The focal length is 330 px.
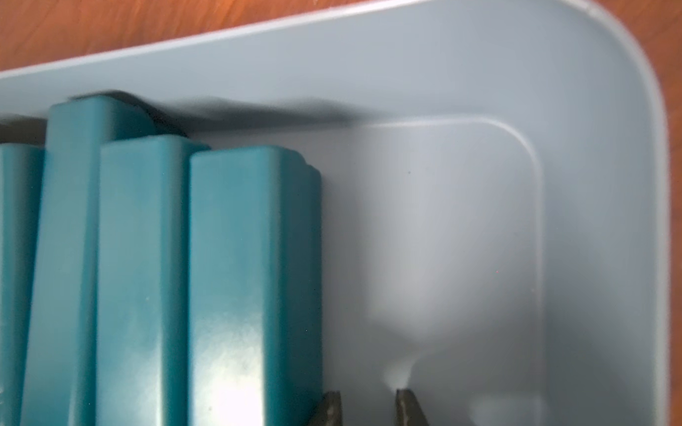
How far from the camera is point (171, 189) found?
9.5 centimetres

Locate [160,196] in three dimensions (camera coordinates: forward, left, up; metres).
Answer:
(0.095, 0.047, 0.004)

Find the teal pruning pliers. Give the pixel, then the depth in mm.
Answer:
(229, 292), 84 mm

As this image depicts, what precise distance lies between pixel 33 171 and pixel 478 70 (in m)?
0.134

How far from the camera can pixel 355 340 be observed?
0.331 feet

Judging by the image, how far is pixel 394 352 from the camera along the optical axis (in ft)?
0.316

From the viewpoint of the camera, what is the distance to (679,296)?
0.075 m

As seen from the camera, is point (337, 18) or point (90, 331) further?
point (90, 331)

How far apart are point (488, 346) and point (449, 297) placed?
0.052 feet

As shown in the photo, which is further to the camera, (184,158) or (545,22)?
(184,158)

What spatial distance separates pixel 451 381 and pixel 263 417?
5.0cm

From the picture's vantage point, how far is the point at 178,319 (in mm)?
88

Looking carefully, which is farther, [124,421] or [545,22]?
[124,421]

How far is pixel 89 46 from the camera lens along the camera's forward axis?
0.163m

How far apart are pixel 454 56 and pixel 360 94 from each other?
1.06 inches

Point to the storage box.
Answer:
[601,239]

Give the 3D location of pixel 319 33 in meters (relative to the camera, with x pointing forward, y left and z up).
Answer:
(0.076, 0.004, 0.037)

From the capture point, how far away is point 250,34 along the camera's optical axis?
0.080 metres

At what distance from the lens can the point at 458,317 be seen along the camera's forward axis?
90mm
